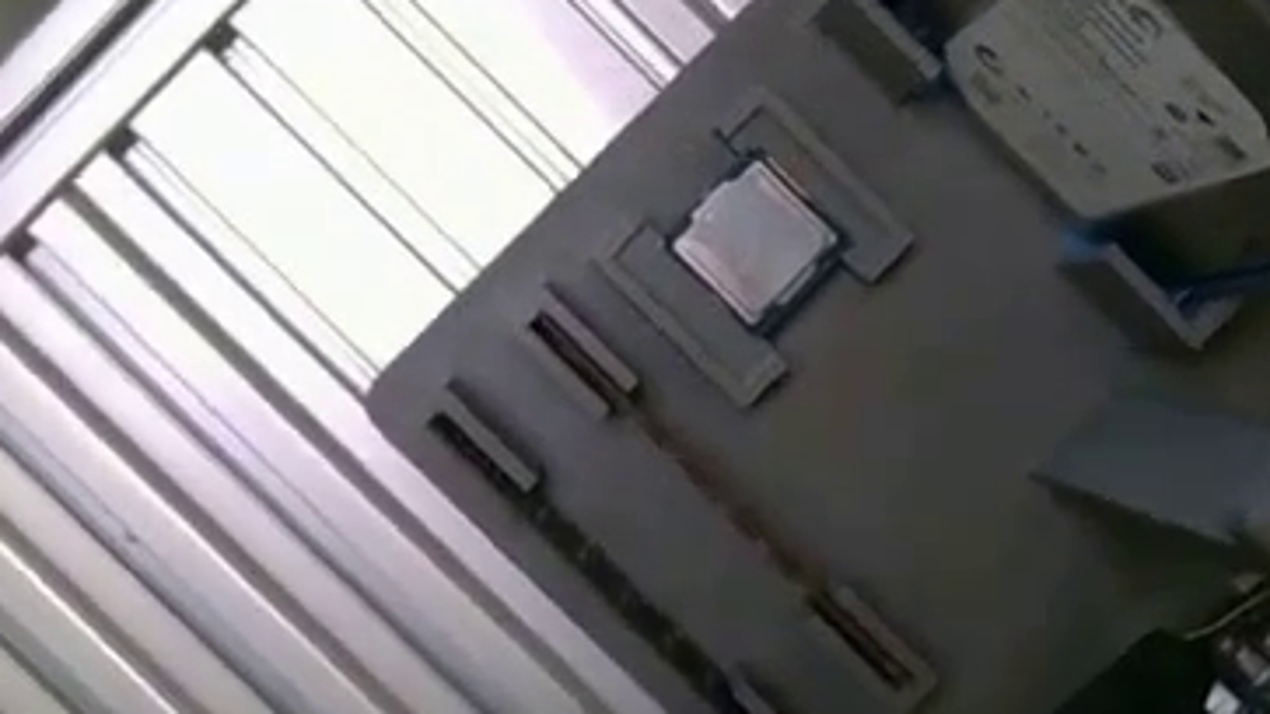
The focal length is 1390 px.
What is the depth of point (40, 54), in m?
0.369
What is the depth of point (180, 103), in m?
0.373
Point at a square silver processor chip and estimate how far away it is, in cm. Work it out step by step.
Position in the image: (757, 243)
Endpoints: (707, 195), (799, 286)
Span in pixels = sqrt((799 - 707)^2 + (286 - 195)^2) = 129 px
Physical span ≈ 3.3 cm
Depth = focal length * physical span / span in pixels = 1390 * 3.3 / 129 = 35.6 cm
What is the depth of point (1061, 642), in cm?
37.3
